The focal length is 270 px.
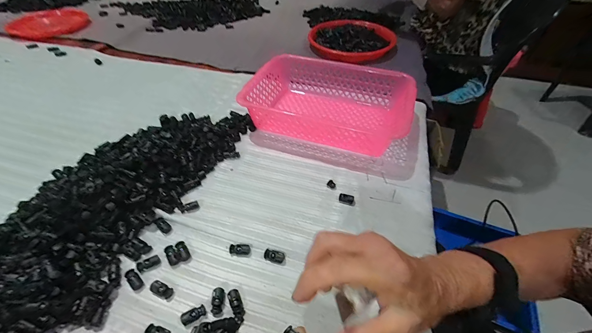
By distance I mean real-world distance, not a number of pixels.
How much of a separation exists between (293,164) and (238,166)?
9.6cm

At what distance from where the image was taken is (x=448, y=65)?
2.130 feet

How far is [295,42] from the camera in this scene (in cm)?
80.3

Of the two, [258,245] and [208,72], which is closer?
[258,245]

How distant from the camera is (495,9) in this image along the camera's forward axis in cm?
53.0

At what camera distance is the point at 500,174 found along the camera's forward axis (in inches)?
39.48

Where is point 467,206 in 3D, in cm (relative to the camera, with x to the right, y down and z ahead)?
(61.8, 14.6, 98.0)

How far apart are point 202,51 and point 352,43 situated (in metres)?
0.466

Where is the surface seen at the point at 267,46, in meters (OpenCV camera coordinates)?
(-0.086, -0.357, 0.811)

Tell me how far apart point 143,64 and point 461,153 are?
109.1 centimetres

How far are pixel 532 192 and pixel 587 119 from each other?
329mm

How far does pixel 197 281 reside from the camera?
341 mm

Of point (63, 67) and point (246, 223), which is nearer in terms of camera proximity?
point (246, 223)

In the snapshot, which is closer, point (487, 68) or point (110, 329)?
point (110, 329)

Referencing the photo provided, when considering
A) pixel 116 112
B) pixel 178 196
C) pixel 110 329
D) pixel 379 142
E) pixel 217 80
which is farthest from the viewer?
pixel 217 80

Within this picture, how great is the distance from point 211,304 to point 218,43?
777 millimetres

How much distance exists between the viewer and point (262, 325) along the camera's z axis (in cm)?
30.9

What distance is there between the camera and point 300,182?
448mm

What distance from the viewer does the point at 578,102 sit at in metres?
0.918

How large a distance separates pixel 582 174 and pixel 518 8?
76.6cm

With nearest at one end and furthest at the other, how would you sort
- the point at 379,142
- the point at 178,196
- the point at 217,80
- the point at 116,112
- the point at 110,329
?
the point at 110,329, the point at 178,196, the point at 379,142, the point at 116,112, the point at 217,80

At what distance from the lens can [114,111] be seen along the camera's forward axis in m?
0.584

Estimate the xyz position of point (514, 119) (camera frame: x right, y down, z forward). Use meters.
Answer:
(0.728, -0.156, 0.908)
